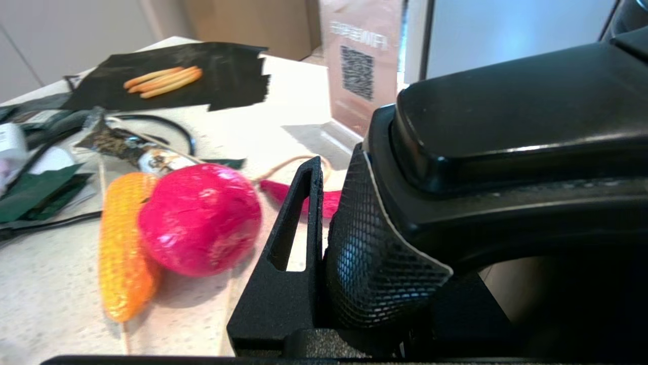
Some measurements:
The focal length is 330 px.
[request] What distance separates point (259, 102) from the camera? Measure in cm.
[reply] 45.3 cm
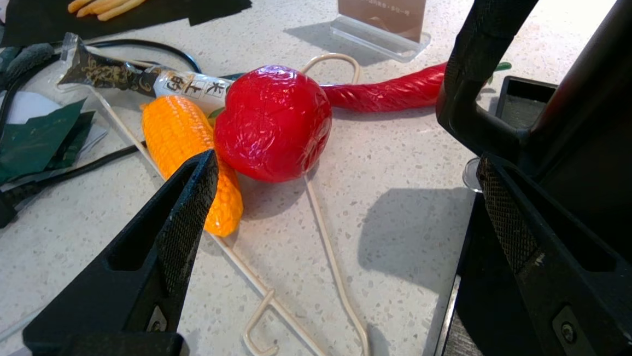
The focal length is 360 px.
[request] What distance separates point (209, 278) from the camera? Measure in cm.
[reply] 22.8 cm
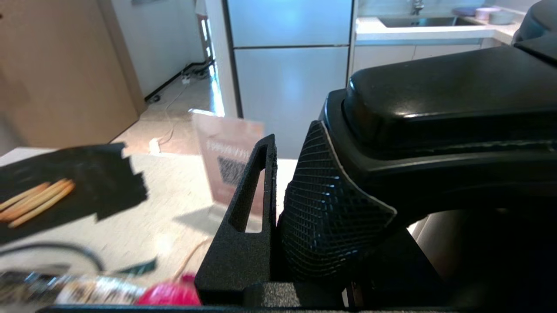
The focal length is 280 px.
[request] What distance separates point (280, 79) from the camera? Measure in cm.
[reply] 156.7 cm
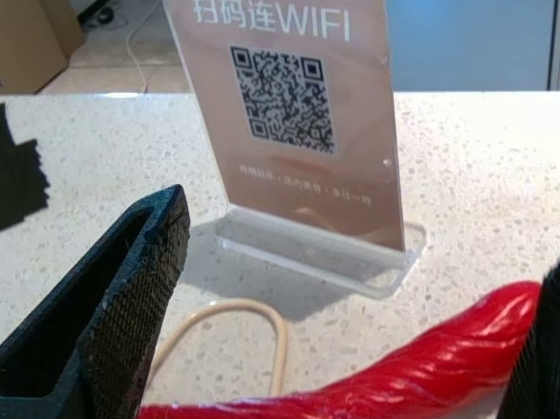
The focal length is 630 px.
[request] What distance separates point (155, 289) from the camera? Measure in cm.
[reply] 11.1 cm
